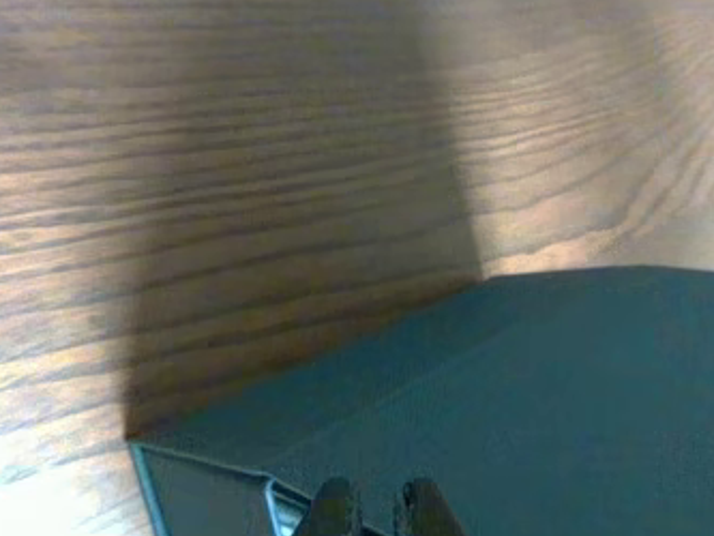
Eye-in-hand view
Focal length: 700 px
Could you tell me how far apart the spot at (376,63) and the spot at (215,472) really are? Use centimetres.

21.0 cm.

Could you tell me how far apart the spot at (247,275) and the spot at (39,429) really are? Use centimetres.

9.1 cm.

Could you tell me how far apart the spot at (402,149) and the spot at (296,99) really are? Use centimetres.

6.3 cm.

How far into the scene is the spot at (39,429), counting from the camera? Use centimetres.

21.9 cm.

is the spot at (247,275) further away than 19 cm from cam
(Y/N)

Y.

What is the depth value of the spot at (296,99)? Use centimetres.

29.6 cm.

